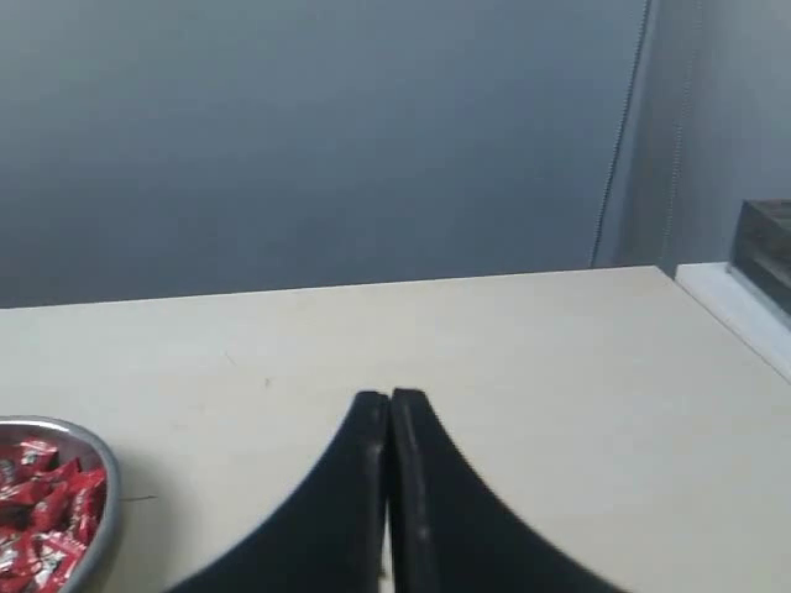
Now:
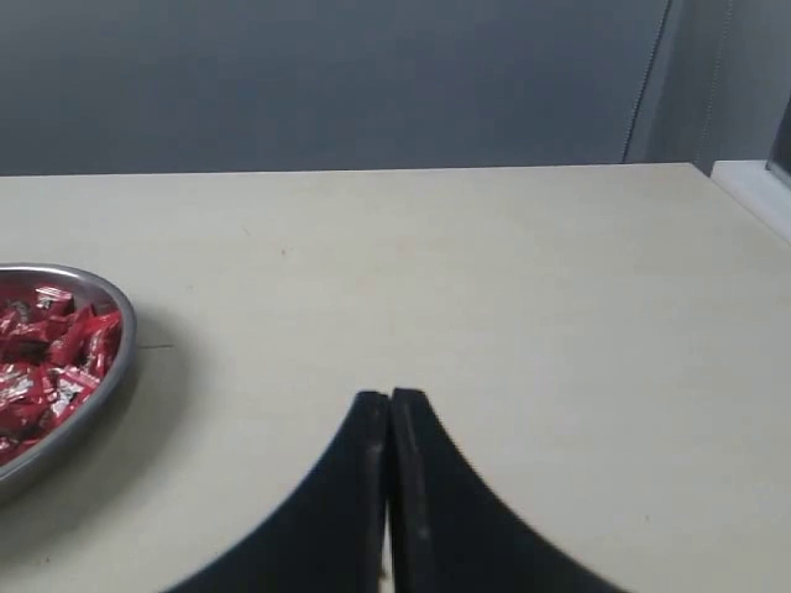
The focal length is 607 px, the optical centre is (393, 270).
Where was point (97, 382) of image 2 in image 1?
[81, 548]
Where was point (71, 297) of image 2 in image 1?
[56, 450]
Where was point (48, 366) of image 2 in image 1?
[33, 531]
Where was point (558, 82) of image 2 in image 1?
[525, 193]
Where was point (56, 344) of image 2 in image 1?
[40, 506]
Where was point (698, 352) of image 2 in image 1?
[674, 476]
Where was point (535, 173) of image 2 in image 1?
[509, 285]
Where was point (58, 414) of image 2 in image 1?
[42, 586]
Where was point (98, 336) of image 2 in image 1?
[82, 495]
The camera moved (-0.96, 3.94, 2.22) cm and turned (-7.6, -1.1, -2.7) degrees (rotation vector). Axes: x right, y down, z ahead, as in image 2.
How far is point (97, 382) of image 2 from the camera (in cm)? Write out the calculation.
Same point in image 1: (81, 548)
Lens distortion: small
Without the rotation = (81, 548) rotated by (7.6, 1.1, 2.7) degrees = (100, 440)
Parallax in y = 440 - 382 = 58 px
Pixels from centre = 440 - 270 = 170 px
Depth = (focal length * move down - pixels from centre * move ahead) / parallax = (607 * 3.94 - 170 * 2.22) / 58 = (2391.58 - 377.4) / 58 = 2014.18 / 58 = 34.7 cm
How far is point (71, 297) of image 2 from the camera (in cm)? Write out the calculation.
Same point in image 1: (56, 450)
Lens distortion: small
Without the rotation = (56, 450) rotated by (7.6, 1.1, 2.7) degrees = (74, 349)
Parallax in y = 349 - 297 = 52 px
Pixels from centre = 349 - 270 = 79 px
Depth = (focal length * move down - pixels from centre * move ahead) / parallax = (607 * 3.94 - 79 * 2.22) / 52 = (2391.58 - 175.38) / 52 = 2216.2 / 52 = 42.6 cm
